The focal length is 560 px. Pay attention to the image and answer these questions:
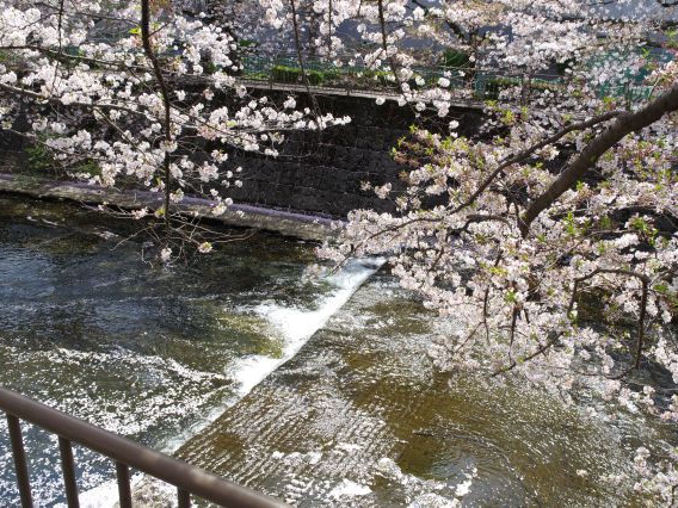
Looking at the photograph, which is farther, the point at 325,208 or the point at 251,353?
the point at 325,208

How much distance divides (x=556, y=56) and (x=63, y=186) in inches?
430

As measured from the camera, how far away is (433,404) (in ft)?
18.3

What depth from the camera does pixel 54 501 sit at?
14.0ft

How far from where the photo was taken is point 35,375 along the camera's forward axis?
589 centimetres

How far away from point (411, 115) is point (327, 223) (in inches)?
110

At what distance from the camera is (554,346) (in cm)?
616

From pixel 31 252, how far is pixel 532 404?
828 cm

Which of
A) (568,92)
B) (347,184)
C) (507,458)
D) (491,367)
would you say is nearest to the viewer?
(507,458)

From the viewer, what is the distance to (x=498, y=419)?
5.39m

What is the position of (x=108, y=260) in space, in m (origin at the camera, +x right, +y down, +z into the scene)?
(-3.81, 0.11, 9.31)

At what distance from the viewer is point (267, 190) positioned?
12.6 m

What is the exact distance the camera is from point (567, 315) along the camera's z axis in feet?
10.9

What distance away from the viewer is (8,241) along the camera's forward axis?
9.95 meters

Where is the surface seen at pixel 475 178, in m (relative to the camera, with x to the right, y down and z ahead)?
(1.27, -0.71, 5.14)

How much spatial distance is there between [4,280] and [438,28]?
35.6 feet

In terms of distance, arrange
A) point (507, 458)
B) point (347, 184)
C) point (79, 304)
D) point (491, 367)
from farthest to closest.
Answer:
point (347, 184) → point (79, 304) → point (491, 367) → point (507, 458)

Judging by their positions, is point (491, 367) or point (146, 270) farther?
point (146, 270)

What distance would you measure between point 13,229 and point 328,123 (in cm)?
632

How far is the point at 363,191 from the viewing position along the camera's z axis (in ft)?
38.8

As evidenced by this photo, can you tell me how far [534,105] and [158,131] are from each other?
7.03m

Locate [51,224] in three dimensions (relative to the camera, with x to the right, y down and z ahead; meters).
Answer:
(-5.43, -0.55, 10.69)

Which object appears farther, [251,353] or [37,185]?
[37,185]
